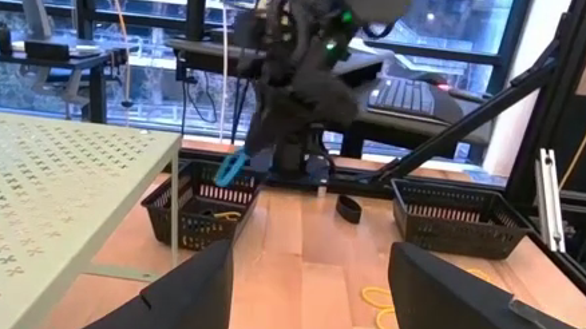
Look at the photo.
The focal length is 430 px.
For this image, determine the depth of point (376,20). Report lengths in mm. In this image, the depth of point (376,20) is roughly 383 millimetres.
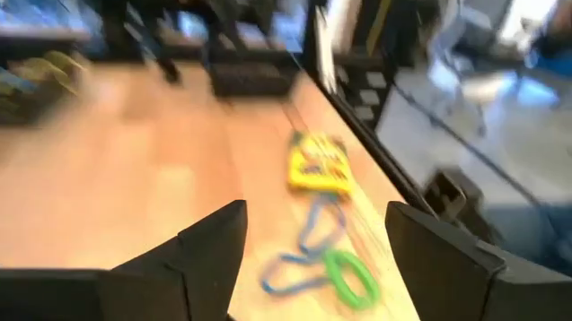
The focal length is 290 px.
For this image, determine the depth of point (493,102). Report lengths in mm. In this image, the depth of point (493,102) is roughly 2819 millimetres.
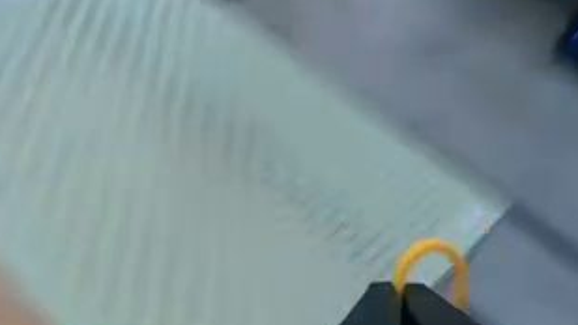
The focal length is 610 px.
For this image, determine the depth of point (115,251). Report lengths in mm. In this image, the depth of point (115,251) is roughly 276 millimetres.
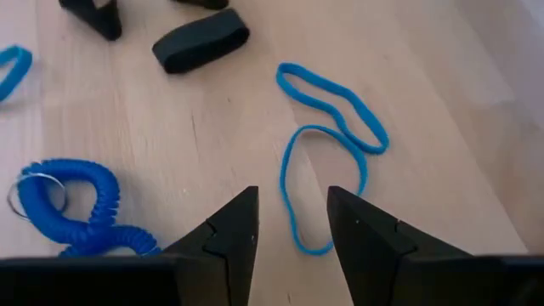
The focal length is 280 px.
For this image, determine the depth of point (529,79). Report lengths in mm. In this image, the depth of point (529,79) is roughly 178 millimetres.
